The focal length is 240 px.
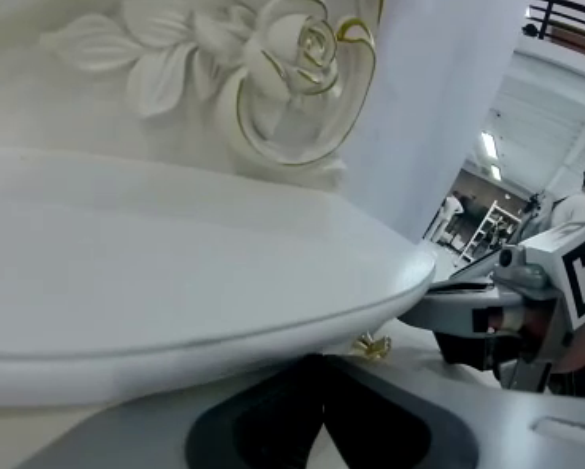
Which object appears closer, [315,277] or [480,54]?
[315,277]

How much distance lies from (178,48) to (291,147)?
0.103 metres

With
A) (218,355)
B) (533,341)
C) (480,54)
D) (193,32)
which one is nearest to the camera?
(218,355)

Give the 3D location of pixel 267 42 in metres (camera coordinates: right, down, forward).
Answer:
(-0.017, -0.112, 0.120)

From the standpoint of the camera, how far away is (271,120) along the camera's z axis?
0.159 m

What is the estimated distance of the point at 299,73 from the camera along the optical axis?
13.5 cm

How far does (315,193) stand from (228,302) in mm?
166

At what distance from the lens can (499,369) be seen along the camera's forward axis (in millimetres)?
145

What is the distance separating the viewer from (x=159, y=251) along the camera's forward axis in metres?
0.073

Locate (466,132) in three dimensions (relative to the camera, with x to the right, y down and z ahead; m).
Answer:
(0.428, -0.261, 0.483)

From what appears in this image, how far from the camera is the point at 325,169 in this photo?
21.8 centimetres

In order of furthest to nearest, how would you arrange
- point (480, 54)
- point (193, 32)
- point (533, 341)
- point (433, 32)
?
1. point (480, 54)
2. point (433, 32)
3. point (533, 341)
4. point (193, 32)

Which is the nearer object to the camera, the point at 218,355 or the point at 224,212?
the point at 218,355

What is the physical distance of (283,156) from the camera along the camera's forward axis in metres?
0.182

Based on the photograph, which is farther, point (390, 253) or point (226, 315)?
point (390, 253)

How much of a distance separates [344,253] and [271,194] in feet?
0.227

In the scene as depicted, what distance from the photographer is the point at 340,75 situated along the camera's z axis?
0.557 ft

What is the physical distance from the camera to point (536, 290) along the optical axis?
12.8cm

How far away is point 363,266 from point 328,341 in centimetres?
4.2

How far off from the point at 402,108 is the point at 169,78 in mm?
284

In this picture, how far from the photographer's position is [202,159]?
0.493 feet

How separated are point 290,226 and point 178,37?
121 mm

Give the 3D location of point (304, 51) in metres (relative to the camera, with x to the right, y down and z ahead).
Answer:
(0.005, -0.113, 0.128)
